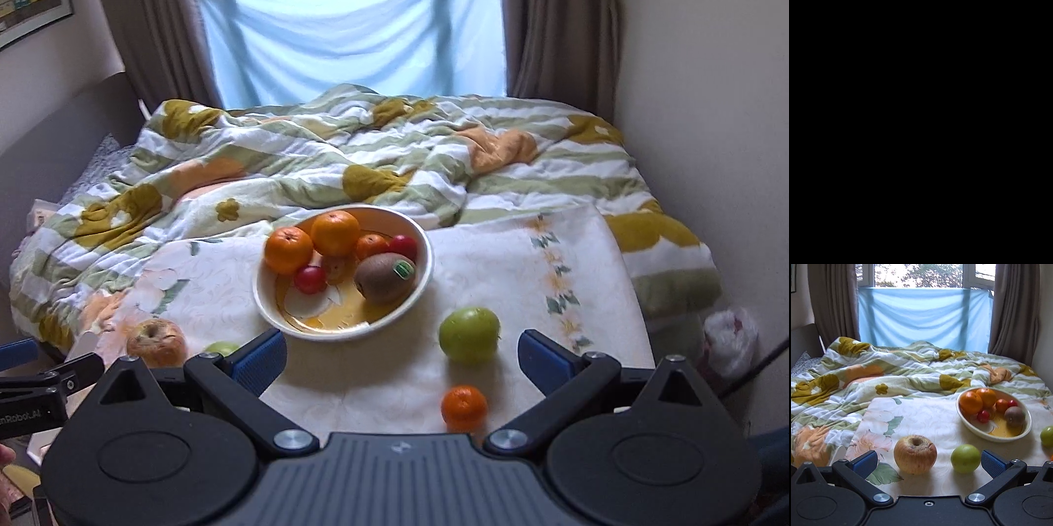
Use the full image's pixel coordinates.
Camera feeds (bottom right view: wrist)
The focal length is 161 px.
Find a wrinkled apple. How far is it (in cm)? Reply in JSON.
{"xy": [915, 454], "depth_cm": 23.4}
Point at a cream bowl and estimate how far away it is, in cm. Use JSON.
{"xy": [998, 431], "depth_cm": 34.3}
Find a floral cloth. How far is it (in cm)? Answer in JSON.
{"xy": [925, 419], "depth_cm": 37.8}
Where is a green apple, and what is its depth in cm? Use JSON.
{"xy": [965, 458], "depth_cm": 24.8}
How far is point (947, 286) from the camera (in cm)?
112.4
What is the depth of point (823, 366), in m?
0.865
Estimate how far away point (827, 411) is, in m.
0.680
